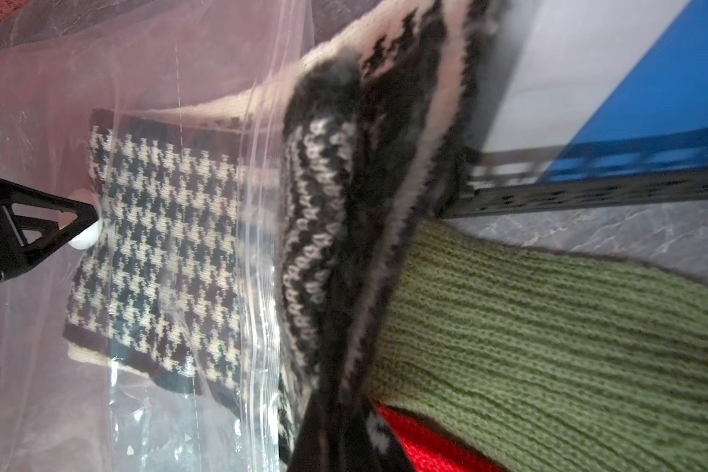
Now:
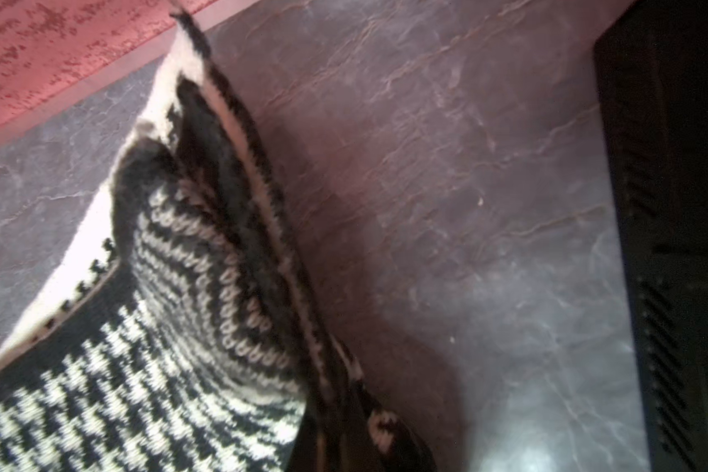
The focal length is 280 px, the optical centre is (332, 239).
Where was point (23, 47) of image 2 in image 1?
out of view
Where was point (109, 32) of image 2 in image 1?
out of view
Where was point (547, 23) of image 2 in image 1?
out of view
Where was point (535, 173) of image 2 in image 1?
out of view
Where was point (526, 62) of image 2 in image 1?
out of view
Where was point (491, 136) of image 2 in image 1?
out of view
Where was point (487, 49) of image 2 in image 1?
out of view
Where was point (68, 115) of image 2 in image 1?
out of view
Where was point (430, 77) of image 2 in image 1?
out of view
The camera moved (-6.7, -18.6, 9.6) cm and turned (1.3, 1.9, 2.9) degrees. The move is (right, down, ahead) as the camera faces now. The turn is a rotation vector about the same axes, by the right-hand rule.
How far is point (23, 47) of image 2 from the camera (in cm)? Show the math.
In image 1: out of view, so can't triangulate
Depth by eye ≈ 17.4 cm
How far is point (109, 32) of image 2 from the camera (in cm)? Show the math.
In image 1: out of view, so can't triangulate
Depth by eye ≈ 17.8 cm
